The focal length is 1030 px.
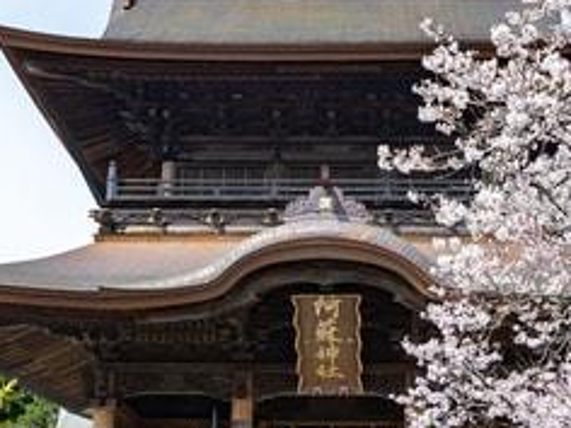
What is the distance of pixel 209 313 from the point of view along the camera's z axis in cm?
1248

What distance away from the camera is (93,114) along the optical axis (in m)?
16.5

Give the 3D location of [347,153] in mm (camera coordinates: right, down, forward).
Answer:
(922, -907, 15242)

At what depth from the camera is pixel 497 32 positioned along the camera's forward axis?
1038cm

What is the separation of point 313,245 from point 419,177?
3148mm

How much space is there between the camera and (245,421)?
43.6ft

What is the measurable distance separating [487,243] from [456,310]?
1009mm

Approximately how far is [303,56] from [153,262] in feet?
11.2

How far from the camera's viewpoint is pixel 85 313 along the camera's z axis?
12.7 meters

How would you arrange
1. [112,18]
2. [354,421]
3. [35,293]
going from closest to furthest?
[35,293]
[354,421]
[112,18]

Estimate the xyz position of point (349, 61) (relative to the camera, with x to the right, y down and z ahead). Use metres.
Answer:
(0.89, -2.11, 14.05)

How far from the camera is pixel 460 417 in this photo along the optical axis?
39.5 ft

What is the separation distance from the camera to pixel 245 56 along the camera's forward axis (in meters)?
14.1

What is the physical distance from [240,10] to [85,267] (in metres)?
6.71

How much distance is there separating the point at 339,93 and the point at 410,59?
1.38m

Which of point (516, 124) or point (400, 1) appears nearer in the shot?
point (516, 124)

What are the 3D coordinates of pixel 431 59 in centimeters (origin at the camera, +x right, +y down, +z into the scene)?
(166, -175, 1147)

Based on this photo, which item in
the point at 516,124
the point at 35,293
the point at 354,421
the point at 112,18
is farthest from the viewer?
the point at 112,18

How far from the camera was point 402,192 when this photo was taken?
47.4 ft

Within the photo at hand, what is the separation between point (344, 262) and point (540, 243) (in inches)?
123

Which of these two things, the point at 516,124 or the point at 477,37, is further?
the point at 477,37

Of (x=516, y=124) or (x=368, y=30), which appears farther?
(x=368, y=30)

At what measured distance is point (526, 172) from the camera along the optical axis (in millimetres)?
8759
